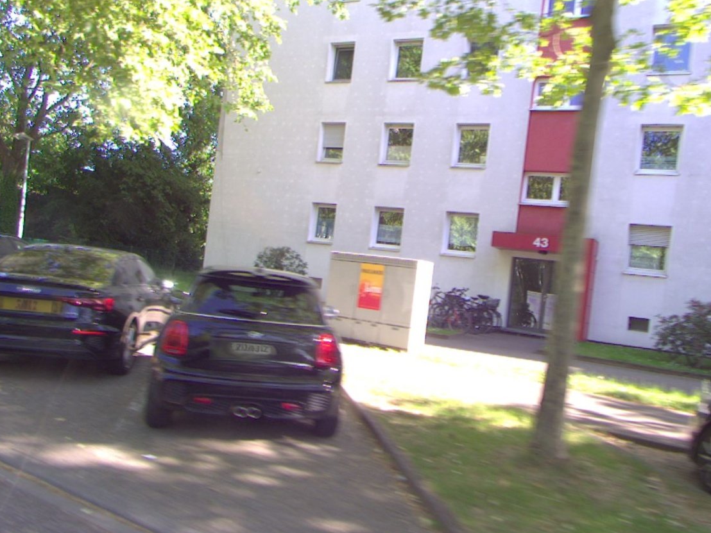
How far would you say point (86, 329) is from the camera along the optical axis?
6.84m

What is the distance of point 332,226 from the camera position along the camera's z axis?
22759 millimetres

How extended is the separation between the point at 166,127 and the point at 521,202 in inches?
432

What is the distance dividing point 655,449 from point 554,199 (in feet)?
43.8

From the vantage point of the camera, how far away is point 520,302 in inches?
817

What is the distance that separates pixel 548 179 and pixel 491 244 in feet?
11.8

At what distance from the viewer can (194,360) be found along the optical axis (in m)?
5.33

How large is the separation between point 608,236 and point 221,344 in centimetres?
1538

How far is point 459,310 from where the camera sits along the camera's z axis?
16149 millimetres

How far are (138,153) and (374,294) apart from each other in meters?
27.7

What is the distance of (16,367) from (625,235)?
51.1 ft

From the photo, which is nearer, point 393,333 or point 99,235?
point 393,333

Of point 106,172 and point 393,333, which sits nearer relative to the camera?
point 393,333

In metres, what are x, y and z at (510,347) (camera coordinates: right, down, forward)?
(3.70, 1.86, 14.74)

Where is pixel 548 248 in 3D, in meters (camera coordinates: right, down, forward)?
(5.53, -0.50, 17.80)

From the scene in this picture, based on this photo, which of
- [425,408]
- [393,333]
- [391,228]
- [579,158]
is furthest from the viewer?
[391,228]

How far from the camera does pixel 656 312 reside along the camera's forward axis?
1711 cm

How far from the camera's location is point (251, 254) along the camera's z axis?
2392 centimetres

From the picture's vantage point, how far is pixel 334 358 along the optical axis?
18.2 feet

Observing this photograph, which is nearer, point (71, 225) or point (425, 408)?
point (425, 408)

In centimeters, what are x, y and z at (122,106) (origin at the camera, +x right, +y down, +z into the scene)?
(-446, -295, 1270)

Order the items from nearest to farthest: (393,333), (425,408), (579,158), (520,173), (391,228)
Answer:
1. (579,158)
2. (425,408)
3. (393,333)
4. (520,173)
5. (391,228)

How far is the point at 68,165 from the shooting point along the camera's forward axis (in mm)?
37347
